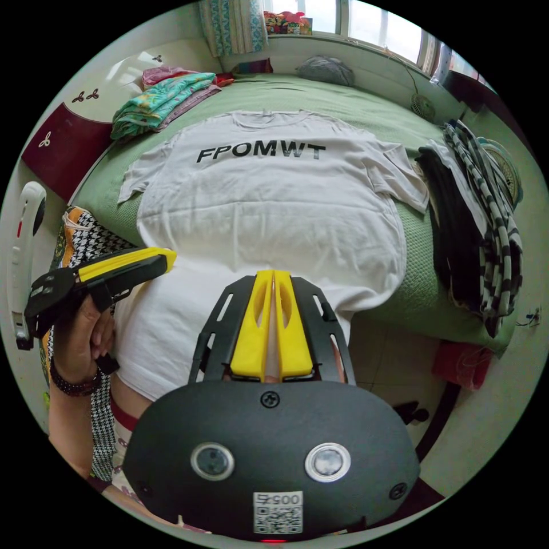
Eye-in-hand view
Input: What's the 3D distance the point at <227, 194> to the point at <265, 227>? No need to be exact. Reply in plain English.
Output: It comes to 4 inches.
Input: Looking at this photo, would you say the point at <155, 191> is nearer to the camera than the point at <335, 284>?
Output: no
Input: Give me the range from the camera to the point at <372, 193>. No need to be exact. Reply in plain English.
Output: 8 inches.
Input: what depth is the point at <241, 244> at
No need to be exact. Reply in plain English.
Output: 9 inches from the camera.
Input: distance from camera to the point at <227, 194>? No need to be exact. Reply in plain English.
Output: About 9 inches from the camera.
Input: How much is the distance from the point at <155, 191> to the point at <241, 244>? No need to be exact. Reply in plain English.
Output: They're about 9 inches apart.
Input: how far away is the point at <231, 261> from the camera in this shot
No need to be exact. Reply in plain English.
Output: Depth: 9 inches.
